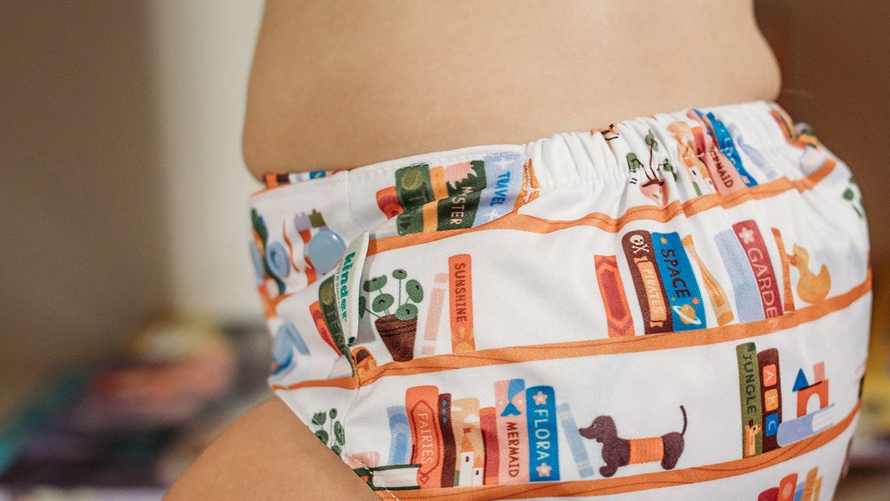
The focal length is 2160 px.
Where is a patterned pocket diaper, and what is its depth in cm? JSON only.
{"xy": [586, 356], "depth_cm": 68.0}
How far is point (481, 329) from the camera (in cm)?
67.8
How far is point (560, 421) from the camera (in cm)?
68.1
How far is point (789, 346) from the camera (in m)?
0.716
